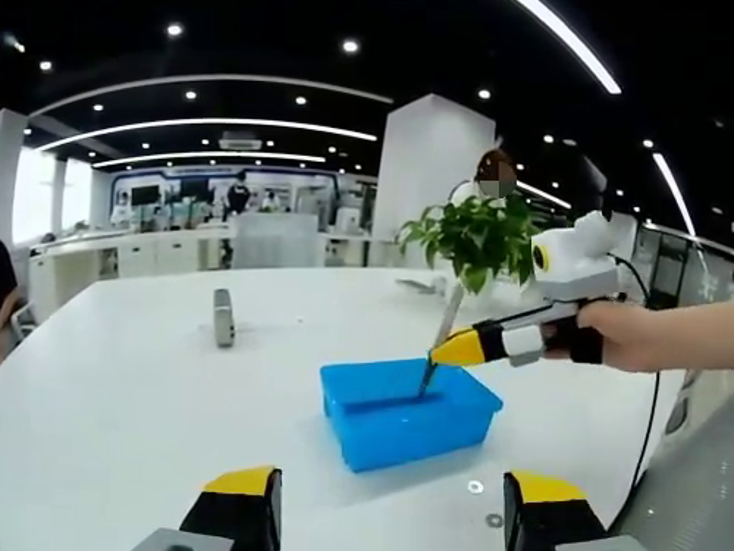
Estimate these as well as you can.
**Question:** What depth would a depth sensor at the camera report for pixel <413, 109>?
1: 3.13 meters
2: 6.59 meters
**Answer:** 1

**Question:** Where along the depth axis is pixel <433, 294>, counting from the camera?
1: 0.67 meters
2: 0.94 meters
**Answer:** 2

**Question:** Pixel <558, 262> and pixel <545, 143>: which of them is farther from the lens?
1: pixel <545, 143>
2: pixel <558, 262>
**Answer:** 1

**Question:** Guess how far pixel <146, 193> is from the lens.
1: 7.43 meters
2: 2.14 meters
3: 3.99 meters
**Answer:** 3

**Question:** Kindly provide the distance between pixel <223, 194> and pixel <545, 143>.
1: 3.36 meters
2: 7.12 meters
3: 2.31 meters
4: 4.89 meters
**Answer:** 4

**Question:** Say how much deeper pixel <223, 194> sits than pixel <527, 343>.
1: 2.23 meters
2: 8.95 meters
3: 4.47 meters
4: 1.11 meters
**Answer:** 3

**Question:** Distance between pixel <413, 109> and pixel <527, 343> please
1: 3.52 meters
2: 10.74 meters
3: 18.78 meters
4: 6.14 meters
**Answer:** 1

**Question:** Report the point-to-point distance between pixel <558, 262> and pixel <146, 193>.
1: 10.05 meters
2: 18.31 meters
3: 33.36 meters
4: 5.51 meters
**Answer:** 4

